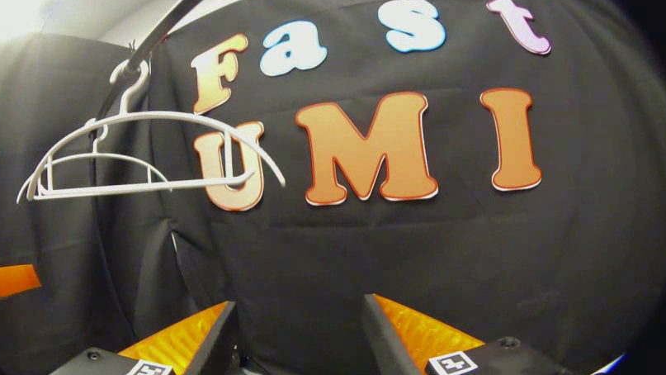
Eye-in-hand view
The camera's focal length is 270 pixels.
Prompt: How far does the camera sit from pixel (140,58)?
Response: approximately 23.0 cm

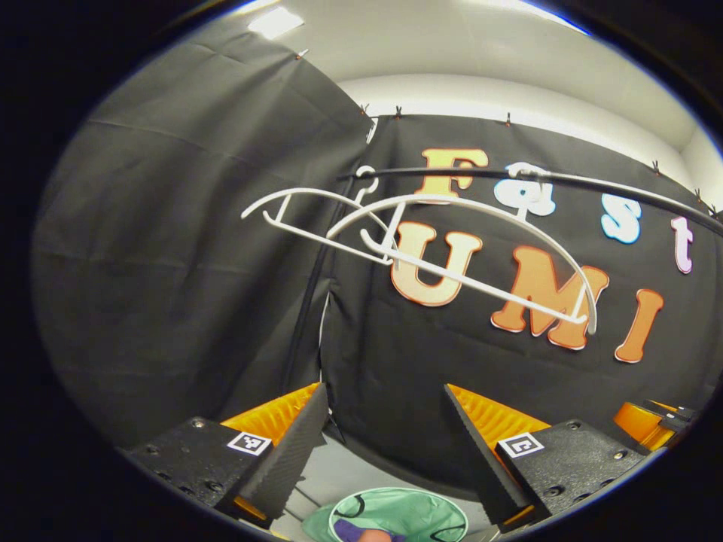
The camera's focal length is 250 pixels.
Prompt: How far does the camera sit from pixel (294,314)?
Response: approximately 95.3 cm

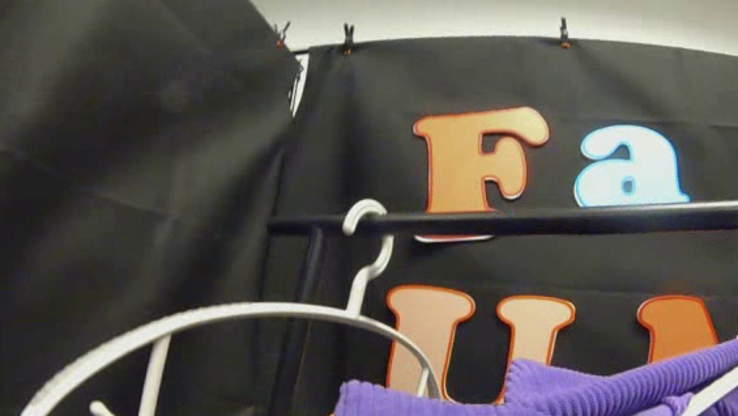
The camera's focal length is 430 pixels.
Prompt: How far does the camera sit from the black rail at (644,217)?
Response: approximately 19.7 cm

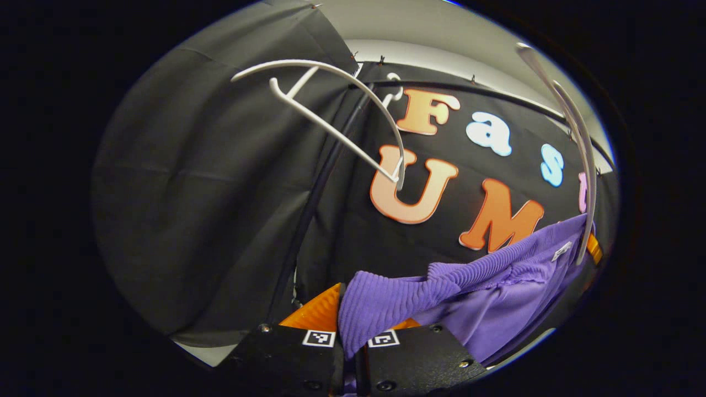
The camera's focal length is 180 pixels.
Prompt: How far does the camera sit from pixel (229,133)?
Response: approximately 38.7 cm

